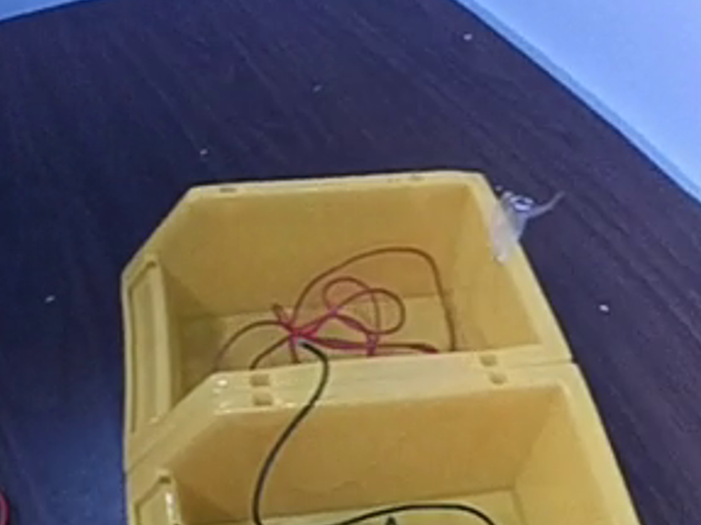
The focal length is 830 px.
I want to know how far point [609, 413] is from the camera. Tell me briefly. Approximately 39.9 cm.
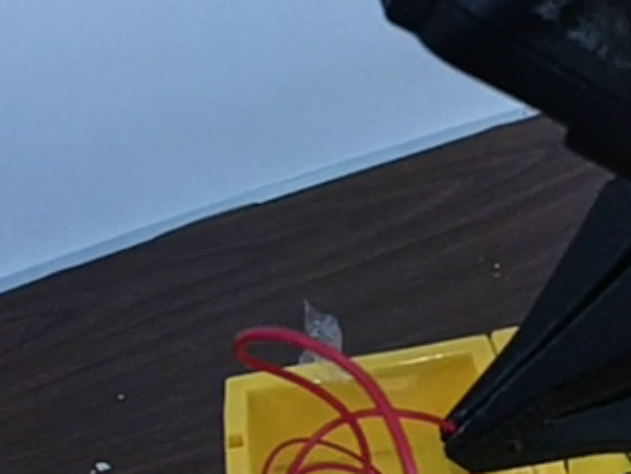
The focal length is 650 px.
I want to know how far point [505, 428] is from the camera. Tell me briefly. Approximately 14.1 cm.
